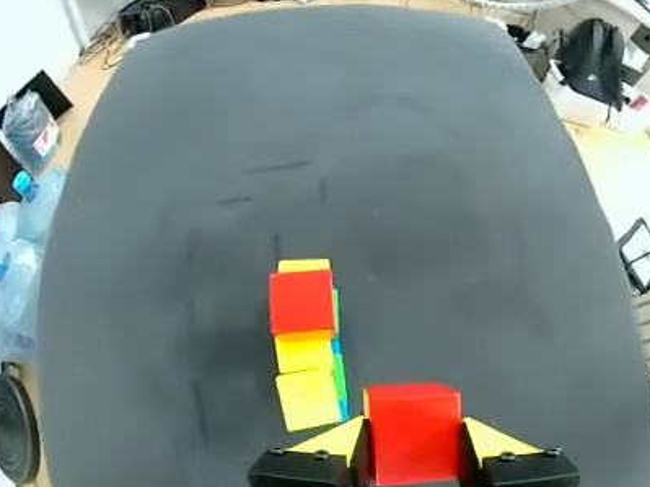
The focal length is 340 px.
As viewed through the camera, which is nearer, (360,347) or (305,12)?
(360,347)

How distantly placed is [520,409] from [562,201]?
247 mm

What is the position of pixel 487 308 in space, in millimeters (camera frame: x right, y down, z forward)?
(144, 57, 276)

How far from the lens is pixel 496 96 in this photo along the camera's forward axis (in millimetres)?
403

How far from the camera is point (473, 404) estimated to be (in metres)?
0.24

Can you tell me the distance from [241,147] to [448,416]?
33.4 centimetres

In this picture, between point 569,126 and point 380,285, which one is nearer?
point 380,285

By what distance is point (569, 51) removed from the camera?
122.8cm

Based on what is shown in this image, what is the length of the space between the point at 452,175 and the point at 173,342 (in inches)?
12.38

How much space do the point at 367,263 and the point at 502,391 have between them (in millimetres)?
164

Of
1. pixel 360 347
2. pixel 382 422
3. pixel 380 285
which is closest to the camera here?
pixel 382 422

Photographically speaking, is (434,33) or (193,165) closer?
(193,165)

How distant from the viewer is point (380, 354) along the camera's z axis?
26.3 cm

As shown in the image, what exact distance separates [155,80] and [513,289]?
0.54 metres

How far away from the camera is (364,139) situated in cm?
35.9

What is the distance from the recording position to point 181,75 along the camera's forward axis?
0.42m

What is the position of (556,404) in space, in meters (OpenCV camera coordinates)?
(0.204, 0.145, 0.232)

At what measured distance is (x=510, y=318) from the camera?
0.27m

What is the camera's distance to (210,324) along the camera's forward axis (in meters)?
0.28

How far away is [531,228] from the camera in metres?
0.31

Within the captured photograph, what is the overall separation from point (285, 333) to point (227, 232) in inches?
7.14

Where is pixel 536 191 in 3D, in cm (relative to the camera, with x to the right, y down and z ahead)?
(23.4, -6.7, 33.3)

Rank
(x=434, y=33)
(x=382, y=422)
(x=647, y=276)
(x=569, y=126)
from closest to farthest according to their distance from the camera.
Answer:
(x=382, y=422) < (x=434, y=33) < (x=647, y=276) < (x=569, y=126)
